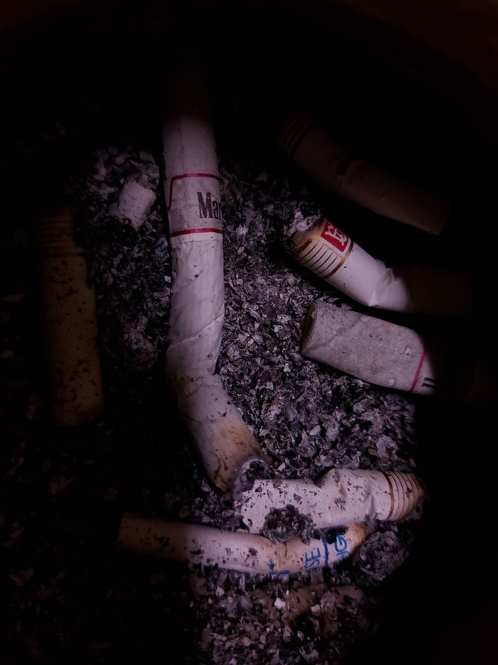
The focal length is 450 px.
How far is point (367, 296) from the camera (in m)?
0.078
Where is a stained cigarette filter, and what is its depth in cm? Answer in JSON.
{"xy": [235, 547], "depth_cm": 6.5}
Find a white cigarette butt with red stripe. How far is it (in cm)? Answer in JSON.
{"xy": [199, 287], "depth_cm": 6.8}
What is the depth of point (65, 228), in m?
0.066
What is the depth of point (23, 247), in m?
0.067
